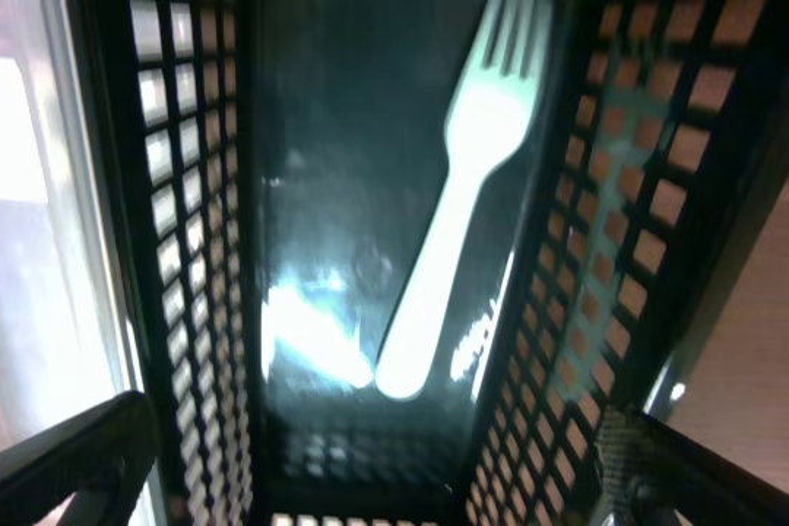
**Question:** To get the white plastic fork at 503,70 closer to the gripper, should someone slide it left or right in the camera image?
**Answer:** left

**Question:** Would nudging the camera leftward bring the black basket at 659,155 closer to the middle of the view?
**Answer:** no

